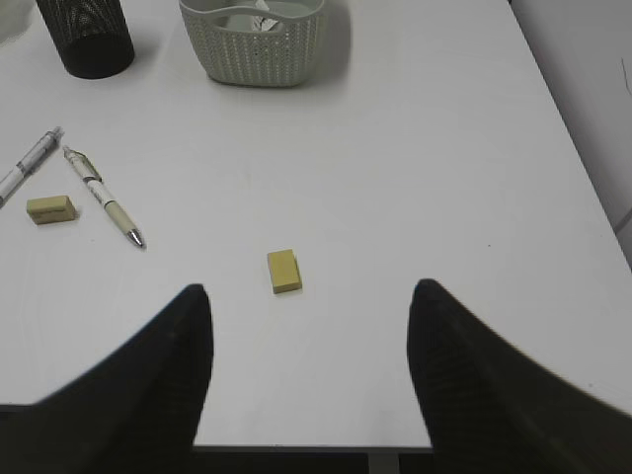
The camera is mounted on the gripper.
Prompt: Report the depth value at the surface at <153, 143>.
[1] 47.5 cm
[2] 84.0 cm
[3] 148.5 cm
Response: 1

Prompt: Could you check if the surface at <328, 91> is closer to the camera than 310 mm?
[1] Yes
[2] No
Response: 2

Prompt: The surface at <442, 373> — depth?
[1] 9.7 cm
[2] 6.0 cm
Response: 1

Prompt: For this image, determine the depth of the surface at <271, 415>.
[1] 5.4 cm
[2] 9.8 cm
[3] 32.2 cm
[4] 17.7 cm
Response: 3

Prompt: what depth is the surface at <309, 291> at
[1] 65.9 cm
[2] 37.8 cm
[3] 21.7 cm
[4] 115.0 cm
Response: 2

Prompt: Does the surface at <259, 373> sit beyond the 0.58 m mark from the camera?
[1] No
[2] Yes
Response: 1

